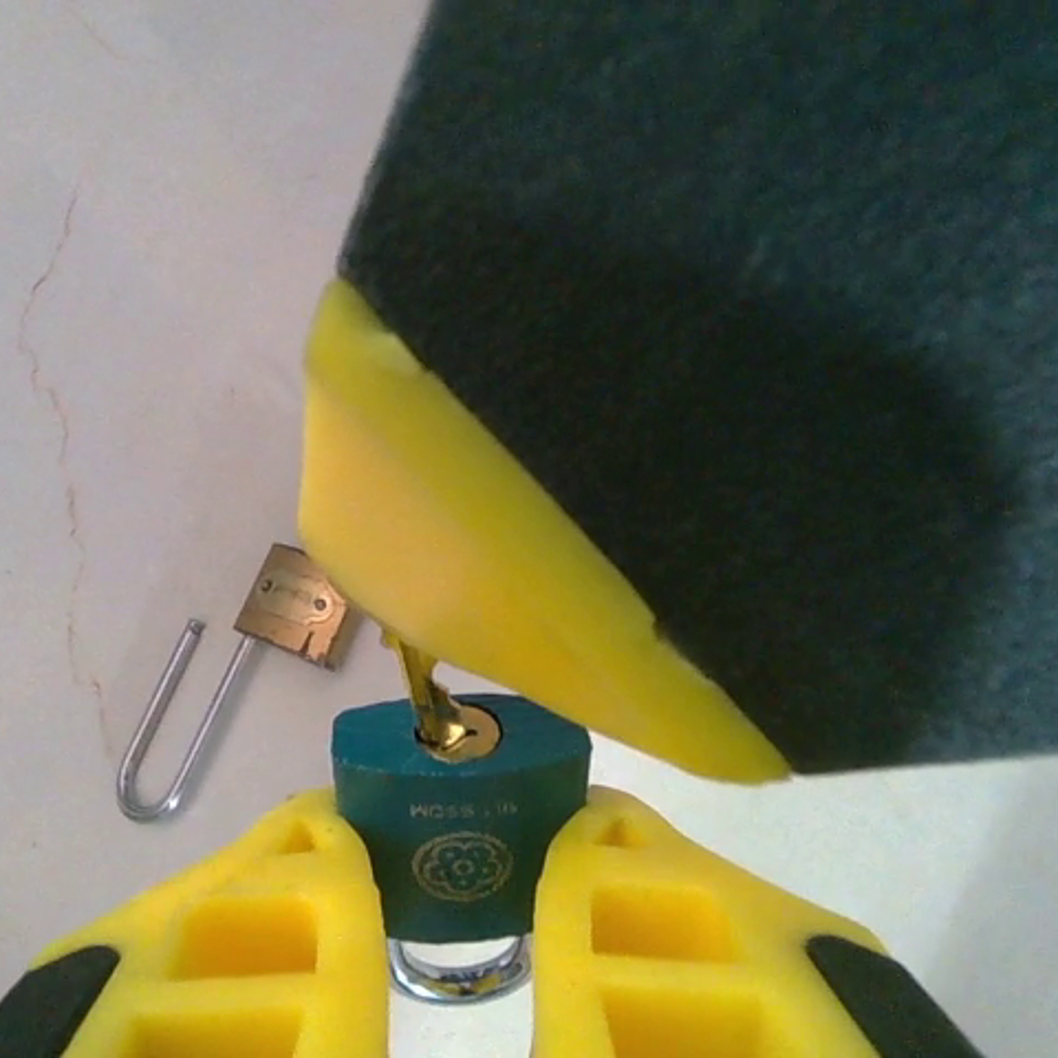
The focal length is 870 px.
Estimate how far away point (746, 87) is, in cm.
3.1
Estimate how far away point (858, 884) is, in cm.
17.4
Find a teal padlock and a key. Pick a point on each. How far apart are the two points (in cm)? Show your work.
Teal padlock: pixel (457, 772), depth ≈ 8.0 cm
Key: pixel (430, 710), depth ≈ 8.5 cm
Offset in the image plane ≈ 0.5 cm
Depth offset = 8.5 - 8.0 = 0.5 cm
Total distance = sqrt(offset in the image plane^2 + depth offset^2) = sqrt(0.5^2 + 0.5^2) = 0.7 cm
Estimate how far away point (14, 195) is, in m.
0.34
